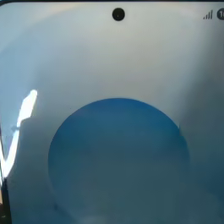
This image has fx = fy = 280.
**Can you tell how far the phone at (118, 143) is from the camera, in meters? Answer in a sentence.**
The z-distance from the camera to the phone at (118, 143) is 0.083 meters.

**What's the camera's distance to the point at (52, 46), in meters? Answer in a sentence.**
The camera sees the point at (52, 46) at a depth of 0.078 meters.

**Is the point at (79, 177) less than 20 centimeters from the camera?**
Yes

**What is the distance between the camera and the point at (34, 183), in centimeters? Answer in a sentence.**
The point at (34, 183) lies at roughly 8.8 centimeters from the camera.

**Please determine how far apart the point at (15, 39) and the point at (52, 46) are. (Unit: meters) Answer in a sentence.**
Measured in 3D, the distance from the point at (15, 39) to the point at (52, 46) is 0.010 meters.

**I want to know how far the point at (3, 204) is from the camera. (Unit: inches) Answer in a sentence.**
The distance from the camera to the point at (3, 204) is 3.5 inches.

